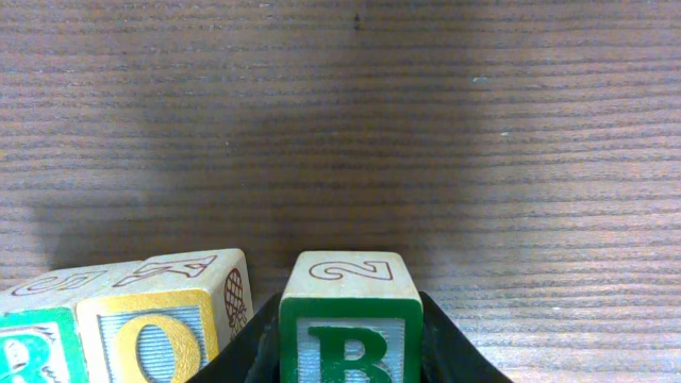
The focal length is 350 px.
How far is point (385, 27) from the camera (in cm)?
9.6
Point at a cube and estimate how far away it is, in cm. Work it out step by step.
Pixel: (351, 307)
Edge pixels: (280, 317), (421, 317)
Size in pixels = 421 - 280 = 141 px
Physical size: about 2.9 cm
Distance from the camera = focal length * physical size / size in pixels = 350 * 2.9 / 141 = 7.2 cm
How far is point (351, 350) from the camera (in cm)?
7.2
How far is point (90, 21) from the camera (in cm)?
9.4
